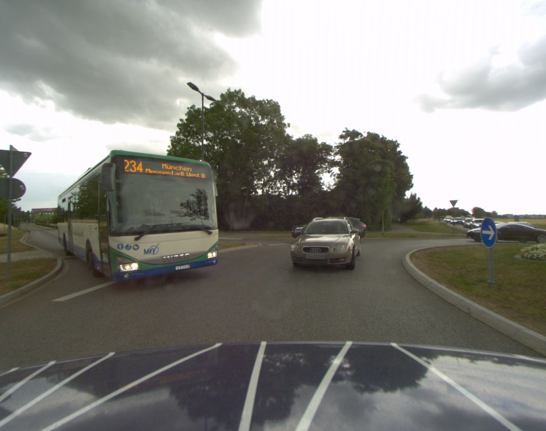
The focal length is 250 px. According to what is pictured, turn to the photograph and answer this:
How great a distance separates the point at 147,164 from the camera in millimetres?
5403

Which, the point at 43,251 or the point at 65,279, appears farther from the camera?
the point at 43,251

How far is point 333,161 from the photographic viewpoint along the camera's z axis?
38.2 m

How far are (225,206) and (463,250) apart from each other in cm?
2216

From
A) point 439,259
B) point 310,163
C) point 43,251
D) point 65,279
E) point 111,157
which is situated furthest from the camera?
point 310,163

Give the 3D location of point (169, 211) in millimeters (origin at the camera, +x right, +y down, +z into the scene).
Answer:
(-2865, -110, 6872)

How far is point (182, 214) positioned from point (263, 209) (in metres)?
23.8

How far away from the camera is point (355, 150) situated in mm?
28926

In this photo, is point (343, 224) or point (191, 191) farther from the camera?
point (343, 224)

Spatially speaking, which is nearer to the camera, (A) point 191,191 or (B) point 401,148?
(A) point 191,191

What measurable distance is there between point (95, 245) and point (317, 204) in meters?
25.0

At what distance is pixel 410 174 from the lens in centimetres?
4457

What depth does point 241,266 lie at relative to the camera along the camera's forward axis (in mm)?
8505

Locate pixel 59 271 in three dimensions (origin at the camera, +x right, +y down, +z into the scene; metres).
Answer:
(-7.02, 1.84, 8.07)

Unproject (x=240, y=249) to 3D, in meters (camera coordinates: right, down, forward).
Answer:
(-1.58, 1.66, 12.31)

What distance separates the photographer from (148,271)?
5133mm

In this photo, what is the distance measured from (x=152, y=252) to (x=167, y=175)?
1757 mm

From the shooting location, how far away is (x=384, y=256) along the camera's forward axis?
9643 mm

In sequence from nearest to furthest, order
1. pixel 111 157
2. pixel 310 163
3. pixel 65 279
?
1. pixel 111 157
2. pixel 65 279
3. pixel 310 163

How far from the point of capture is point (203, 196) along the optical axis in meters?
6.27

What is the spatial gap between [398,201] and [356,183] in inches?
550

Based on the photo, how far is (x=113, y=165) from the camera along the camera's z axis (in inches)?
194

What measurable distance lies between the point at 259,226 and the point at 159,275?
25.4 metres
